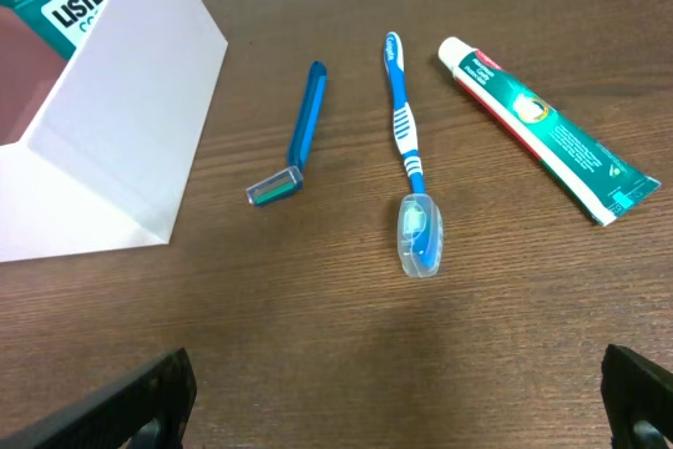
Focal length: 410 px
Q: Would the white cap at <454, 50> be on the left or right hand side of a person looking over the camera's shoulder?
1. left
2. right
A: 2
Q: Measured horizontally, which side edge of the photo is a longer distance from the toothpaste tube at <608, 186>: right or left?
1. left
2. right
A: 1
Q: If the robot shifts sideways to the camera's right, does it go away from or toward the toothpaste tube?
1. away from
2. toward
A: 2
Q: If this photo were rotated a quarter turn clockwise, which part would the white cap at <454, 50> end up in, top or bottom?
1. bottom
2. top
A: 1
